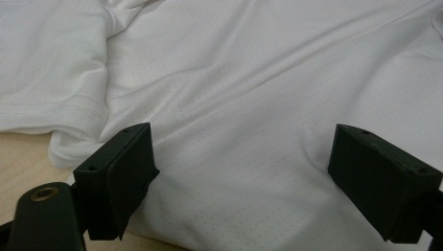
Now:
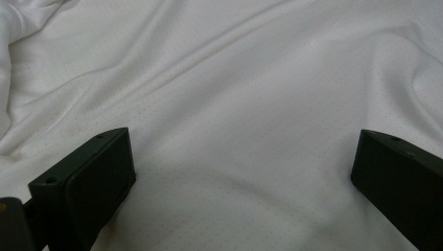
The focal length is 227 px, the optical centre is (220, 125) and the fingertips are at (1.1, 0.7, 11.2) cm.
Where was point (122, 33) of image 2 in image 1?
[202, 37]
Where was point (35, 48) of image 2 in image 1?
[122, 46]
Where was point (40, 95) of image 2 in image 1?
[131, 89]
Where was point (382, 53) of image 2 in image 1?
out of view
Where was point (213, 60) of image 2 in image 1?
[294, 70]
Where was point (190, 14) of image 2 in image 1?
[267, 23]
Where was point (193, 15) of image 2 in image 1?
[270, 25]
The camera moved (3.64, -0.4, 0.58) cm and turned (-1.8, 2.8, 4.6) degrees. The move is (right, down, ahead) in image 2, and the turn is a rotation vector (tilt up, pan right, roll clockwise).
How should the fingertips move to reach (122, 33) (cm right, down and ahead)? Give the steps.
Match in image 1: (202, 37)
Lens distortion: small
With the camera's turn undone = (202, 37) rotated by (1.8, -2.8, -4.6) degrees = (183, 30)
Parallax in x = 183 - 122 = 61 px
Pixels from centre = 183 - 220 = -37 px
Depth = (focal length * move right - pixels from centre * move ahead) / parallax = (227 * 3.64 - (-37) * 0.58) / 61 = (826.28 - (-21.46)) / 61 = 847.74 / 61 = 13.9 cm
Right of the camera = (x - centre x) * depth / focal length = (122 - 220) * 13.9 / 227 = -6.0 cm
Down from the camera = (y - centre y) * depth / focal length = (33 - 125) * 13.9 / 227 = -5.6 cm
Offset = (right, down, depth) - fingertips = (-6.0, -5.6, 13.9) - (1.1, 0.7, 11.2) = (-7.1, -6.3, 2.7) cm
Between the fingers? no
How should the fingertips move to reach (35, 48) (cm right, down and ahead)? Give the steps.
Match in image 1: (122, 46)
Lens distortion: small
With the camera's turn undone = (122, 46) rotated by (1.8, -2.8, -4.6) degrees = (101, 45)
Parallax in x = 101 - 35 = 66 px
Pixels from centre = 101 - 220 = -119 px
Depth = (focal length * move right - pixels from centre * move ahead) / parallax = (227 * 3.64 - (-119) * 0.58) / 66 = (826.28 - (-69.02)) / 66 = 895.3 / 66 = 13.6 cm
Right of the camera = (x - centre x) * depth / focal length = (35 - 220) * 13.6 / 227 = -11.1 cm
Down from the camera = (y - centre y) * depth / focal length = (48 - 125) * 13.6 / 227 = -4.6 cm
Offset = (right, down, depth) - fingertips = (-11.1, -4.6, 13.6) - (1.1, 0.7, 11.2) = (-12.2, -5.3, 2.4) cm
Between the fingers? no
